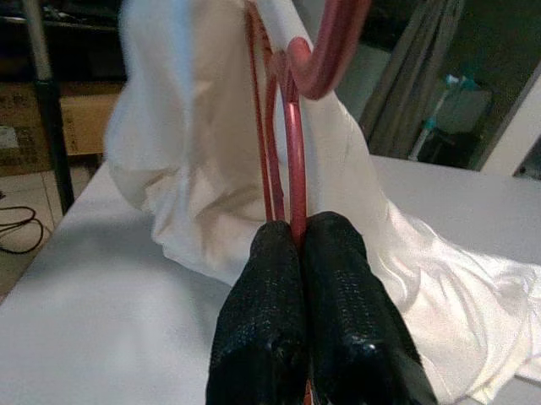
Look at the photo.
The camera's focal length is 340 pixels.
How far back from the lens is the spot at pixel (464, 283) in inches? Reply in plain English.
Answer: The spot at pixel (464, 283) lies at roughly 12.5 in from the camera.
Order the spot at pixel (226, 45) and the spot at pixel (181, 305) by distance to the camera: which is closest? Reply in plain English.
Answer: For the spot at pixel (226, 45) versus the spot at pixel (181, 305), closer to the camera is the spot at pixel (226, 45).
Guess how far the spot at pixel (246, 56) is from the lens. Give it in inches. Reply in plain English.
Answer: The spot at pixel (246, 56) is at a depth of 5.7 in.
Next, the distance between the spot at pixel (246, 56) and the spot at pixel (528, 346). Give it in inches. Reply in plain English.
Answer: As the crow flies, the spot at pixel (246, 56) to the spot at pixel (528, 346) is 12.7 in.
